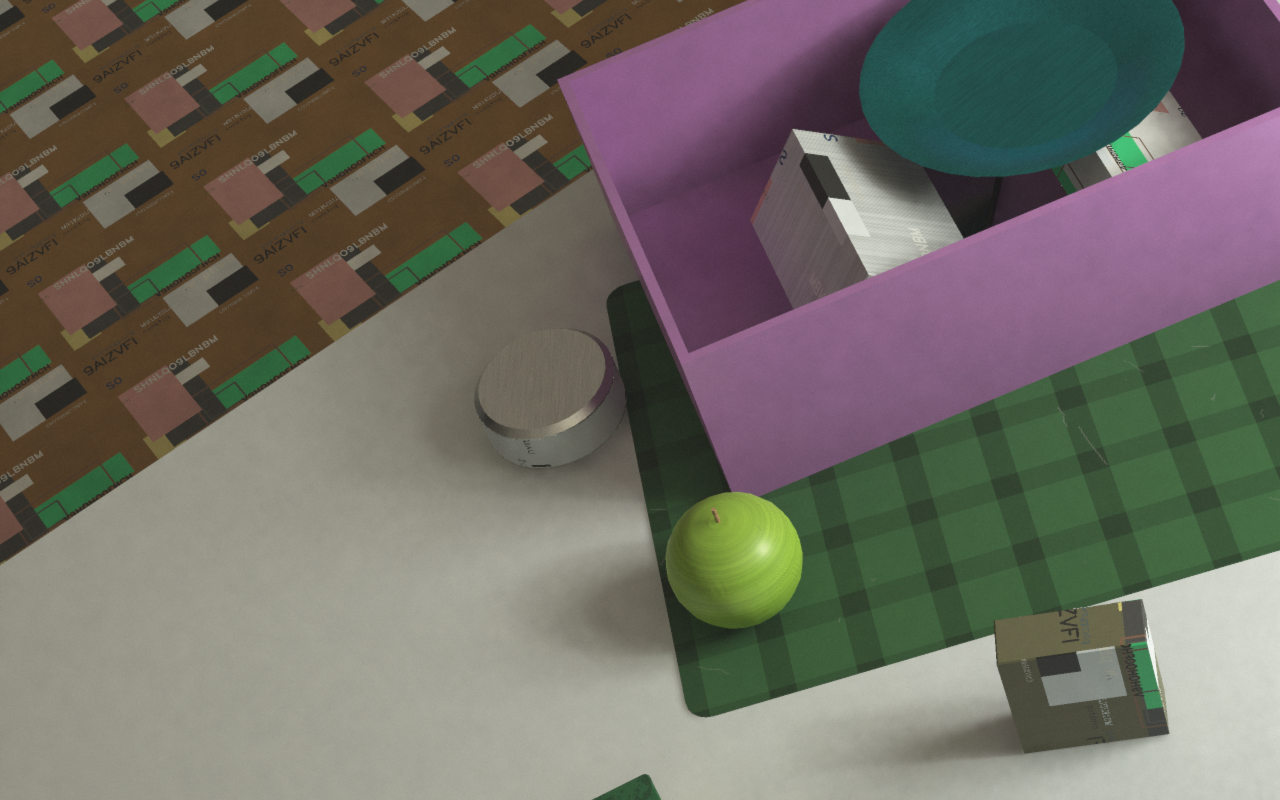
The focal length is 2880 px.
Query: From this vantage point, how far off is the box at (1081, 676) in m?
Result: approx. 1.4 m
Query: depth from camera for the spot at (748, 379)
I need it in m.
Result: approx. 1.5 m
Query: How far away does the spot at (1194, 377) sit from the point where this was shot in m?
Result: approx. 1.6 m
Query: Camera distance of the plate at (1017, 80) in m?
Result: approx. 1.6 m
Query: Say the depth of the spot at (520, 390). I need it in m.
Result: approx. 1.7 m
